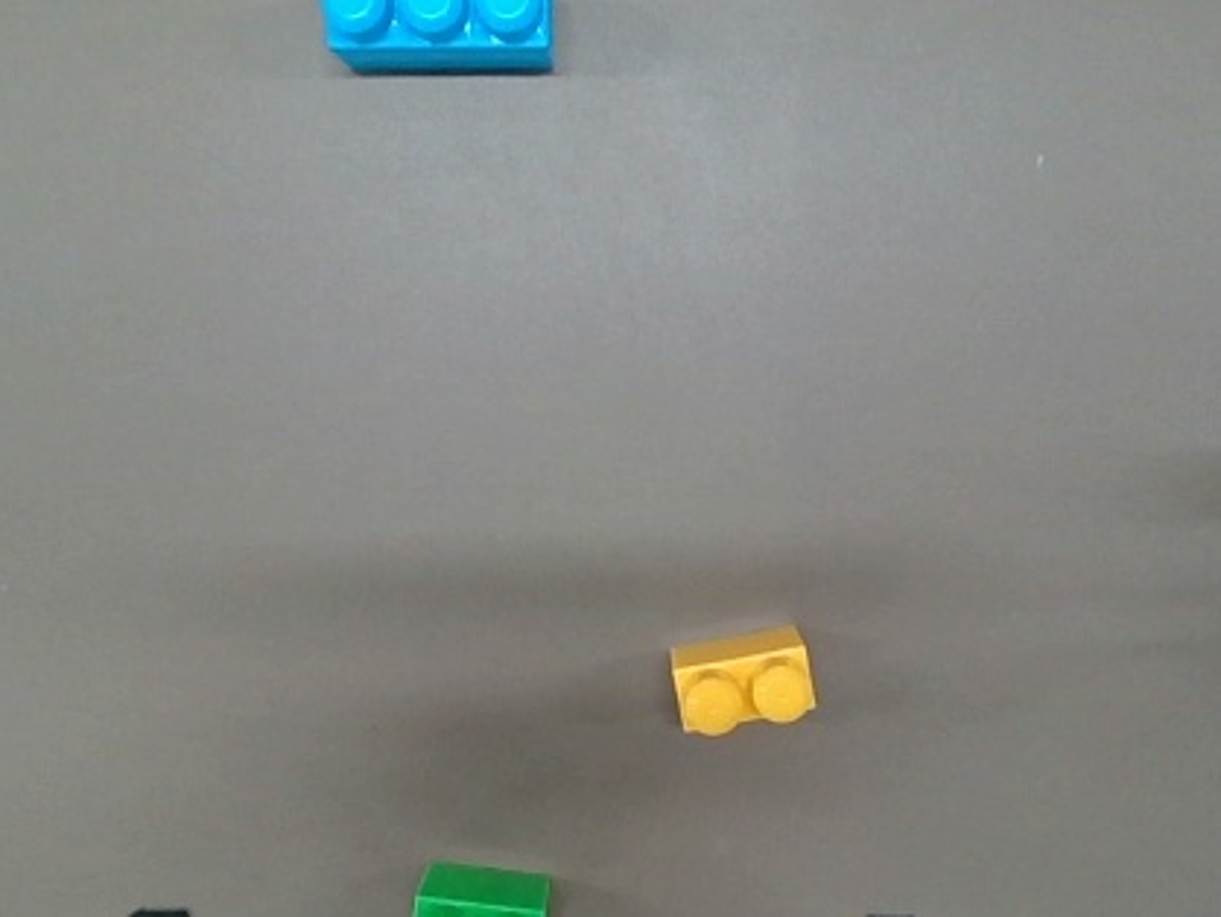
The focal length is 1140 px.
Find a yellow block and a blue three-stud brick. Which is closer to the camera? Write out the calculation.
Yellow block: at (743, 678), depth ≈ 51.3 cm
Blue three-stud brick: at (442, 18), depth ≈ 46.5 cm
Depths: 46.5 < 51.3
Answer: blue three-stud brick
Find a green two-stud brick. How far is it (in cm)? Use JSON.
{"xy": [483, 915], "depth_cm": 53.8}
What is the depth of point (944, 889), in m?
0.57
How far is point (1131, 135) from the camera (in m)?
0.52
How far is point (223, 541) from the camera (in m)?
0.55
